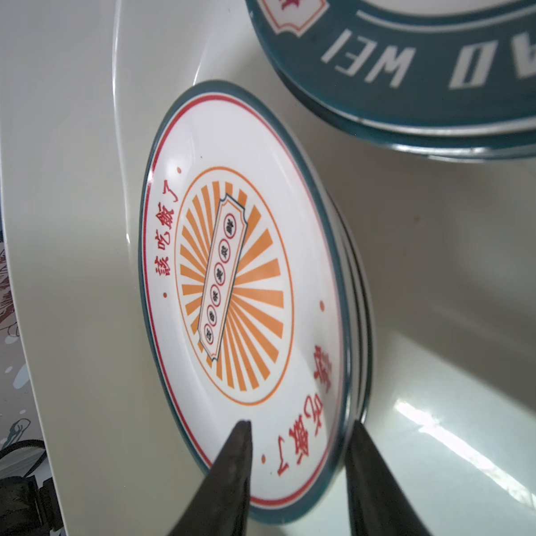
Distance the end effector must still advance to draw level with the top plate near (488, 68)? approximately 14 millimeters
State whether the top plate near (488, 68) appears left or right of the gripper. right
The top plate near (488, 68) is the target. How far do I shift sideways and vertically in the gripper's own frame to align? 43 millimeters right and 93 millimeters up
